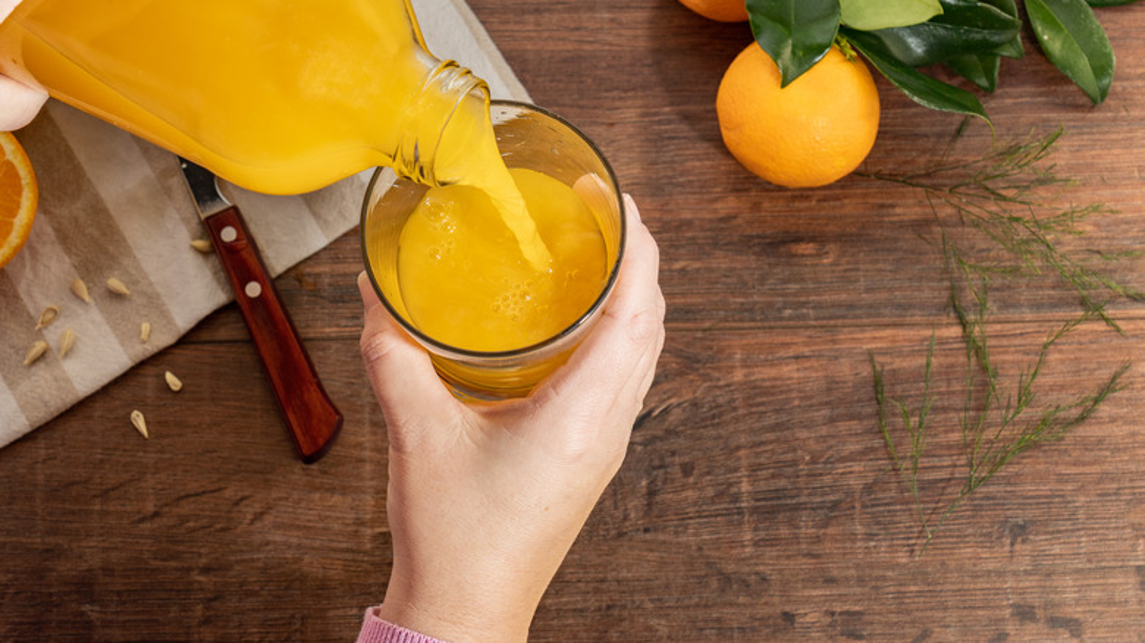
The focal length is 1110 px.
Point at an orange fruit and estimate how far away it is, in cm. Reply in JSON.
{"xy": [799, 118], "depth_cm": 45.0}
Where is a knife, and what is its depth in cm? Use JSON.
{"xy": [267, 320], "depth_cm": 48.1}
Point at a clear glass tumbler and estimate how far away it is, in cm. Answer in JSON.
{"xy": [529, 153], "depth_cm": 38.9}
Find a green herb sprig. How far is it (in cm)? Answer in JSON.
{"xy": [1013, 253], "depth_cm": 49.7}
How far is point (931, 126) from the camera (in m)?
0.505
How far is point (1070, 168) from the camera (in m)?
0.505
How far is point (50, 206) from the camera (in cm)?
49.9
